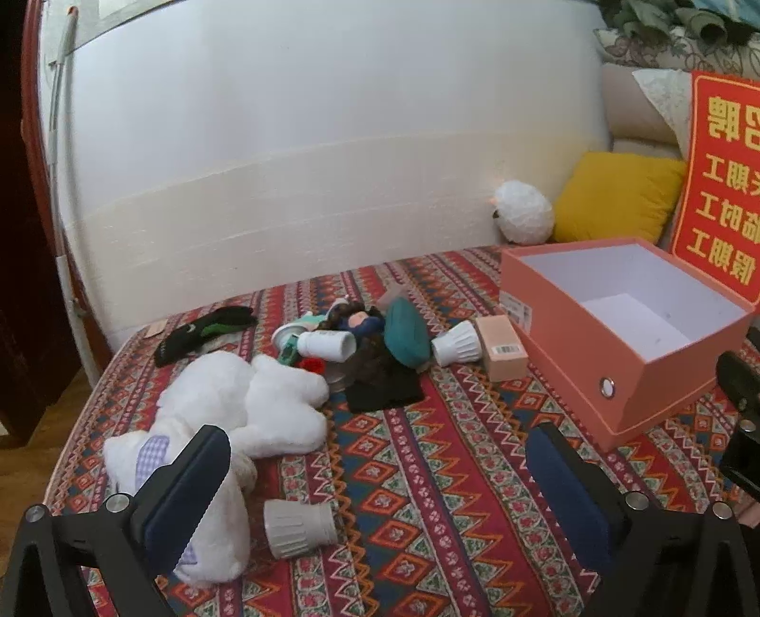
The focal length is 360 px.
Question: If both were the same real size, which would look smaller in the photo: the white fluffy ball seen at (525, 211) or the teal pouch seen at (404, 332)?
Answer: The white fluffy ball.

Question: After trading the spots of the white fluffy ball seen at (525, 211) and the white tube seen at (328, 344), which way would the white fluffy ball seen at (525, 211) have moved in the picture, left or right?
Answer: Left.

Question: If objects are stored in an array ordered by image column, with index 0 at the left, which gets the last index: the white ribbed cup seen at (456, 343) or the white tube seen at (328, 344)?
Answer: The white ribbed cup.

